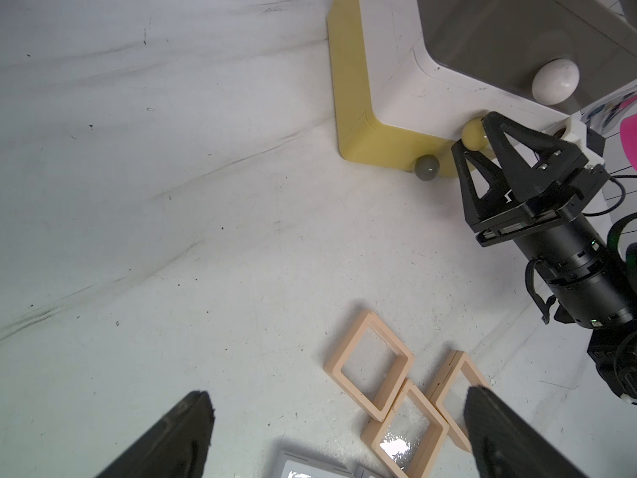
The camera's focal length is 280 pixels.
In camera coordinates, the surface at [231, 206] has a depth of 0.264m.
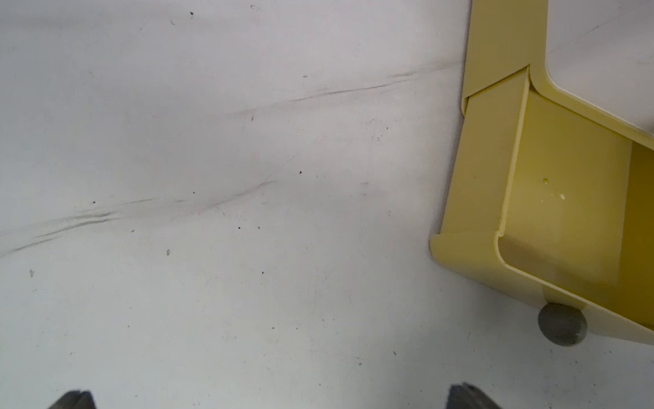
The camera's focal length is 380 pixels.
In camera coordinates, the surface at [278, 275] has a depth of 0.249m.
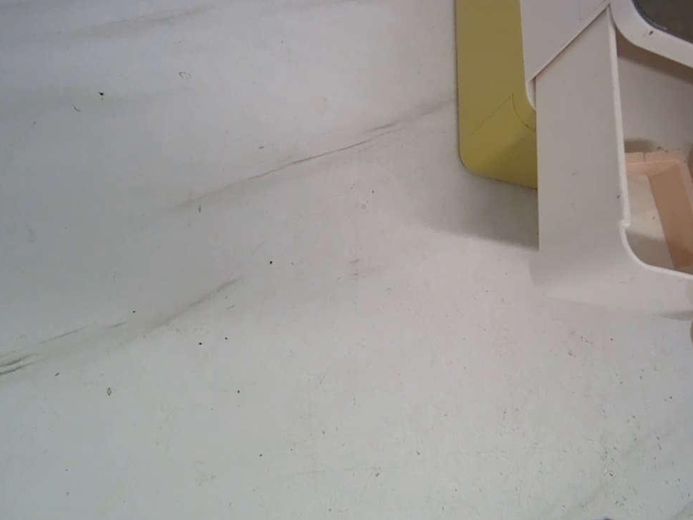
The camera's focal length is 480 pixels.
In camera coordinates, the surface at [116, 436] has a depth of 0.223m.
